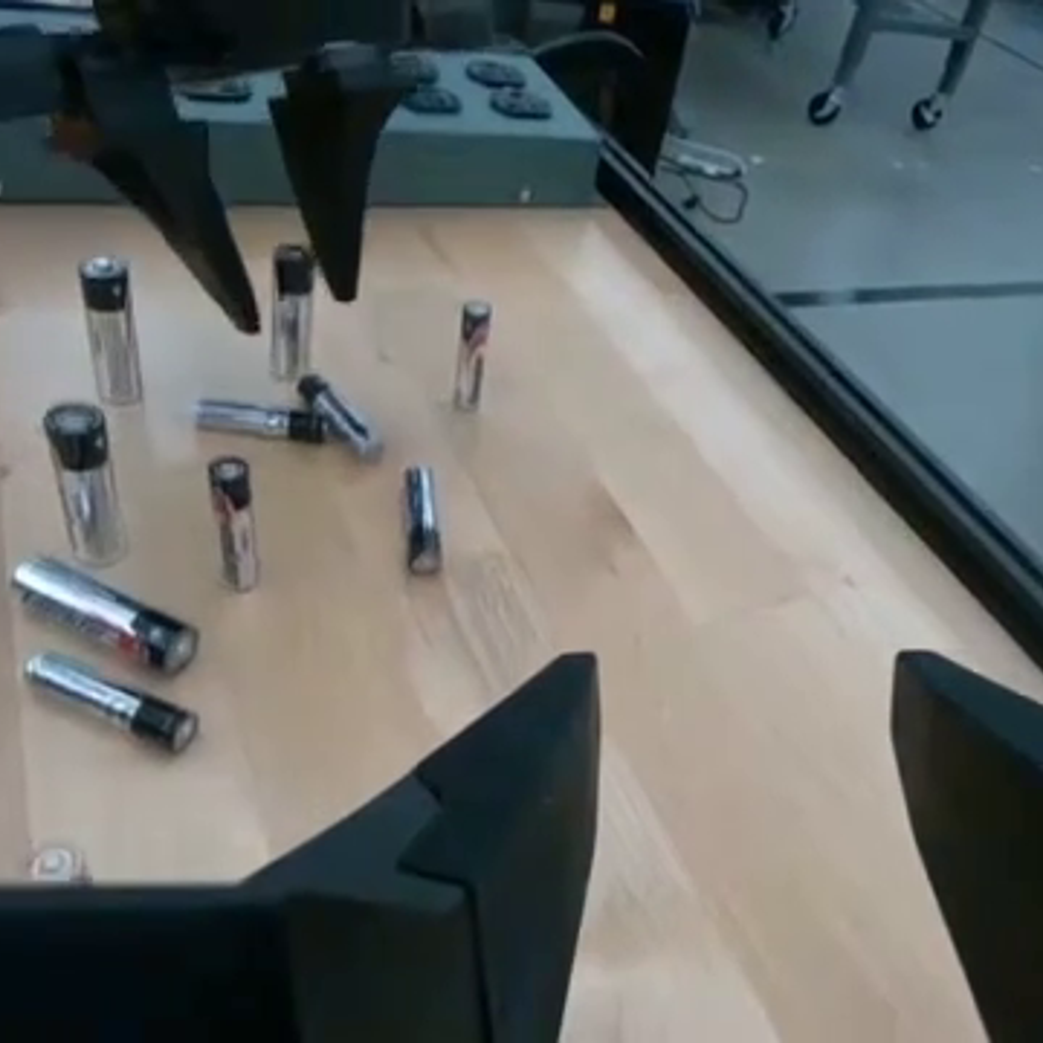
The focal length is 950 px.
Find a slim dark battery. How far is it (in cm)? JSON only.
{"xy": [65, 598], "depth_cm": 24.7}
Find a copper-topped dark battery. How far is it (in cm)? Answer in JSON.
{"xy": [73, 421], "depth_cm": 24.2}
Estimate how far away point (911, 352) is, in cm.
230.7
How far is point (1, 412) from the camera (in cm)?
30.5
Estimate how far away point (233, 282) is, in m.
0.305
